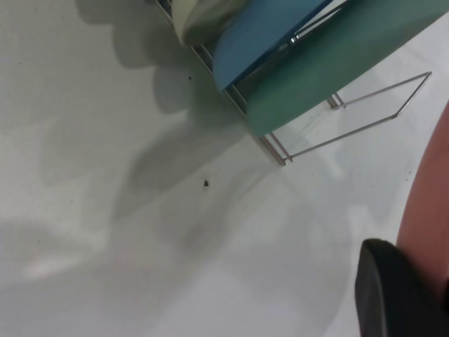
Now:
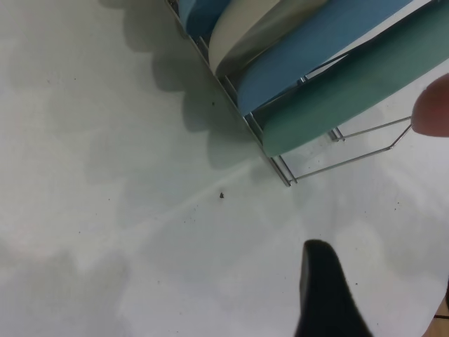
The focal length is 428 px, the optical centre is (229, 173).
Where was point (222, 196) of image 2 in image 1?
[206, 184]
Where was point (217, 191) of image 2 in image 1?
[200, 179]
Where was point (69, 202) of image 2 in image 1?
[23, 206]
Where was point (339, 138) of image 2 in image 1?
[339, 105]
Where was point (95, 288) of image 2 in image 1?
[62, 301]
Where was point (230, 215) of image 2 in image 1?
[217, 205]
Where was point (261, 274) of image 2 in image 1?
[256, 266]
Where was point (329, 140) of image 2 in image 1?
[328, 109]
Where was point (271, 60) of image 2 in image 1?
[243, 22]
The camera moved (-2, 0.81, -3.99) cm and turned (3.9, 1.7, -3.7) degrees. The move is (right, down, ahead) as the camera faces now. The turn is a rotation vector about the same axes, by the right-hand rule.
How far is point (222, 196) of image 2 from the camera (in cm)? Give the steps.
In image 1: (206, 184)
Lens distortion: small
With the camera's turn undone = (206, 184) rotated by (-3.9, -1.7, 3.7) degrees = (192, 211)
Shift in x = 192 - 222 = -30 px
Pixels from centre = 192 - 229 = -37 px
Depth = (focal length * move right - pixels from centre * move ahead) / shift = (428 * (-2) - (-37) * (-3.99)) / (-30) = (-856 - 147.63) / (-30) = -1003.63 / (-30) = 33.5 cm
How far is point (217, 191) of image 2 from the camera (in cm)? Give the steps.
In image 1: (200, 179)
Lens distortion: small
With the camera's turn undone = (200, 179) rotated by (-3.9, -1.7, 3.7) degrees = (186, 206)
Shift in x = 186 - 217 = -31 px
Pixels from centre = 186 - 229 = -43 px
Depth = (focal length * move right - pixels from centre * move ahead) / shift = (428 * (-2) - (-43) * (-3.99)) / (-31) = (-856 - 171.57) / (-31) = -1027.57 / (-31) = 33.1 cm
